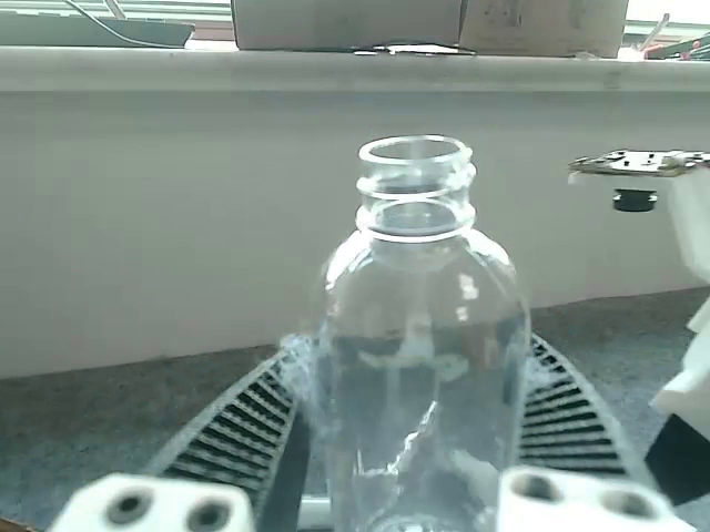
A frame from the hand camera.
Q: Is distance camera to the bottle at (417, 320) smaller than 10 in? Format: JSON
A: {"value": true}
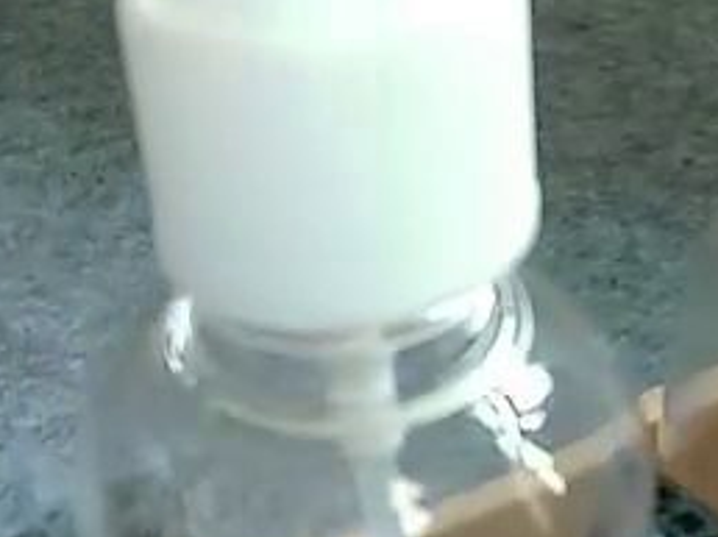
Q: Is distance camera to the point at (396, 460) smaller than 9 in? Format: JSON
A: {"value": true}
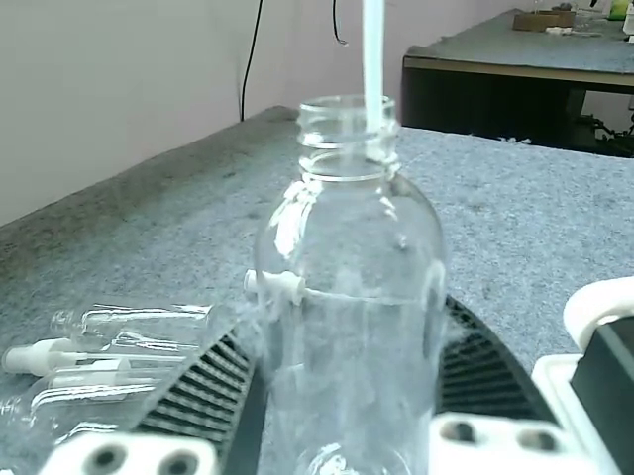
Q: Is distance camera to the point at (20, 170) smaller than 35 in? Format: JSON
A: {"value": true}
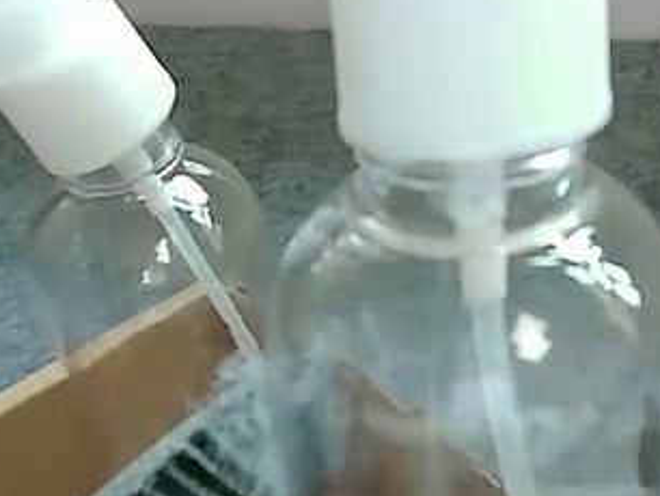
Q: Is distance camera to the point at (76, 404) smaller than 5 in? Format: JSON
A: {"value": false}
